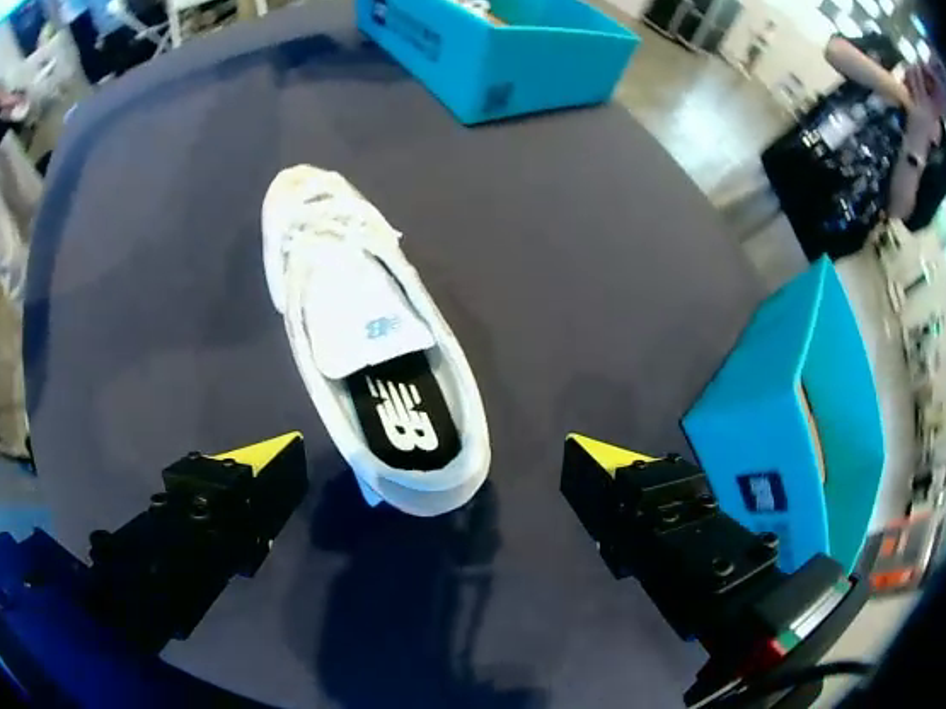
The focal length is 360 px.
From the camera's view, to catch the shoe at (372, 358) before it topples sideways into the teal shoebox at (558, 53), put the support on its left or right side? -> right
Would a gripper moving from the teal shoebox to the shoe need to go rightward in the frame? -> no
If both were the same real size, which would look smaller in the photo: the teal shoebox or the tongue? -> the teal shoebox
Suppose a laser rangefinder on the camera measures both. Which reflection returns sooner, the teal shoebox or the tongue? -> the tongue
